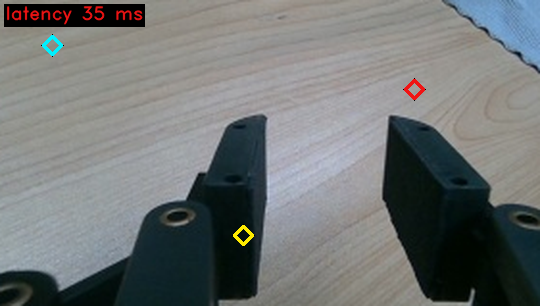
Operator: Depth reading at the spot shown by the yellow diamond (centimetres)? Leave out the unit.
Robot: 7.7
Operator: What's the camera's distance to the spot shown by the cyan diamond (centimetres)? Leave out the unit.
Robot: 18.1
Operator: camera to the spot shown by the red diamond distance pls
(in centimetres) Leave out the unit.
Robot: 21.7
